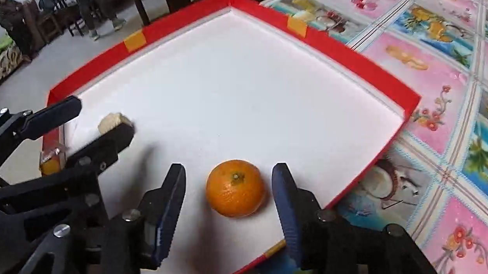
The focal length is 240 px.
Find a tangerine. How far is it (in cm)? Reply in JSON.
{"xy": [235, 186], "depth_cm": 11.4}
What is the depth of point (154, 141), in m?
0.178
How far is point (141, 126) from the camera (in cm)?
19.2
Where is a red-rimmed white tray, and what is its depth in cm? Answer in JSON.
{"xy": [224, 79], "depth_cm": 21.2}
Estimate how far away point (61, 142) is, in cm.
19.6
